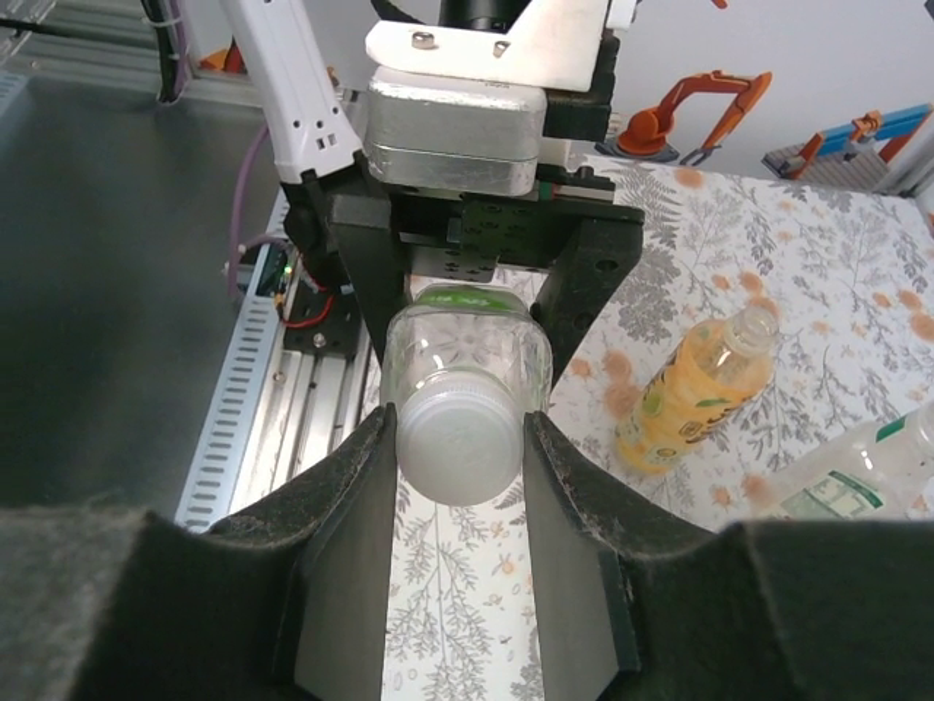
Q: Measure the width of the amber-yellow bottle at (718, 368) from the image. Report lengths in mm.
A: 56 millimetres.
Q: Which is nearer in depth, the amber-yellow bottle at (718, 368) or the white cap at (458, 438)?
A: The white cap.
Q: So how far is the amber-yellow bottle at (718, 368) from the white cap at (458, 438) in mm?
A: 292 millimetres.
